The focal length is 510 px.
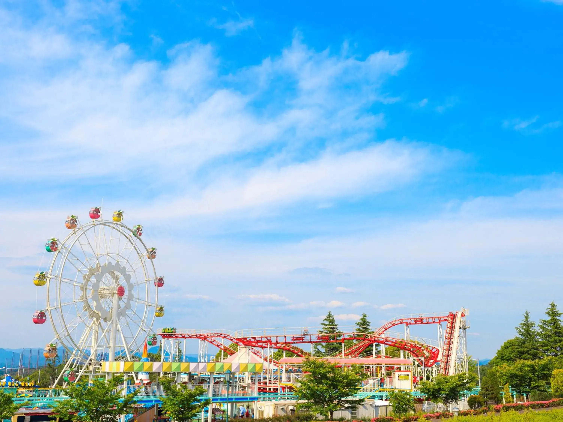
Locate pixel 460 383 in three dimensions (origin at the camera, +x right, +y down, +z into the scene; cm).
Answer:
(1242, 1202, 3528)

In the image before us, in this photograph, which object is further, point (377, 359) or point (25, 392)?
point (377, 359)

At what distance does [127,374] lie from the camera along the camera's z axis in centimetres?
4406

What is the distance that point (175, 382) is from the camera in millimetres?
34094

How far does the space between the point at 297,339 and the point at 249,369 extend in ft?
46.9

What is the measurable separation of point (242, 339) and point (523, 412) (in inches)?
1167

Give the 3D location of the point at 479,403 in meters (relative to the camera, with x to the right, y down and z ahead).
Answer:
(15.67, 15.21, 40.03)

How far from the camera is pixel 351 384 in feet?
103

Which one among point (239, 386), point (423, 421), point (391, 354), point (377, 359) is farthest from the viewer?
point (391, 354)

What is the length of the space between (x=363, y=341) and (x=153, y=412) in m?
28.0

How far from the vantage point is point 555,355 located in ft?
220

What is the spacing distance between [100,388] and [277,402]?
13.6 meters

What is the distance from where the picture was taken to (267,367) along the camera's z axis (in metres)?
46.4

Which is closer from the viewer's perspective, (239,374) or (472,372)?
(472,372)

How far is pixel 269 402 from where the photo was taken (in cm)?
3509

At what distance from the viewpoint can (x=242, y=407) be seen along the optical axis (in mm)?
39344

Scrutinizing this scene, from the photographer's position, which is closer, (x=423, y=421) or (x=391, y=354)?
(x=423, y=421)

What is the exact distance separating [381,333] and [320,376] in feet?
73.7

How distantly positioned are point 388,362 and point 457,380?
11.7 meters

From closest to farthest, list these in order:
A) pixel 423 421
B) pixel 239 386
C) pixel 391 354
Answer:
pixel 423 421 < pixel 239 386 < pixel 391 354

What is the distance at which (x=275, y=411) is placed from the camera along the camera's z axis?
34.4 meters

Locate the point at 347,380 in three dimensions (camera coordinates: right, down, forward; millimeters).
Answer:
(4050, 10457, 31312)

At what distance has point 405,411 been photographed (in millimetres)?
33062
